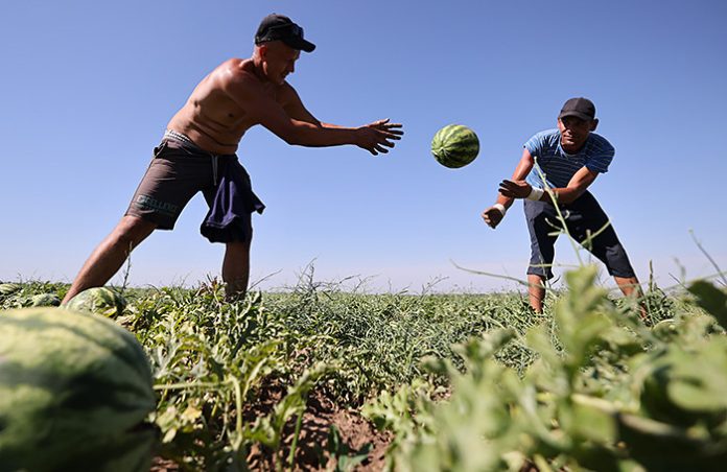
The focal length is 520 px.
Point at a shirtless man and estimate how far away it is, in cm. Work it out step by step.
Position in the image: (217, 161)
Edge pixels: (64, 302), (311, 45)
Size in pixels = √((311 − 64)² + (302 − 45)²) = 356 px
Physical size ≈ 165.9 cm
Depth = focal length × physical size ÷ size in pixels = 520 × 165.9 ÷ 356 = 242.3 cm
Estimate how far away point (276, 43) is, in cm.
248.6
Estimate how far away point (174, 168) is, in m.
2.43
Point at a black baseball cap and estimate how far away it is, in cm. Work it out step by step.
Position in the image: (282, 32)
Edge pixels: (260, 24), (314, 45)
Size in pixels = √((314 − 260)² + (45 − 24)²) = 58 px
Physical size ≈ 27.7 cm
Depth = focal length × physical size ÷ size in pixels = 520 × 27.7 ÷ 58 = 248.3 cm
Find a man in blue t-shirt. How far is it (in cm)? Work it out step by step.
Position in the image: (570, 192)
Edge pixels: (541, 311), (564, 104)
Size in pixels = √((564 − 541)² + (311 − 104)²) = 208 px
Physical size ≈ 113.0 cm
Depth = focal length × physical size ÷ size in pixels = 520 × 113.0 ÷ 208 = 282.5 cm
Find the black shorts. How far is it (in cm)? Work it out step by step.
Position in the image: (180, 183)
Edge pixels: (132, 198), (243, 168)
Size in pixels = √((243 − 132)² + (198 − 168)²) = 115 px
Physical size ≈ 53.6 cm
Depth = focal length × physical size ÷ size in pixels = 520 × 53.6 ÷ 115 = 242.4 cm
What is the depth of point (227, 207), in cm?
242.8
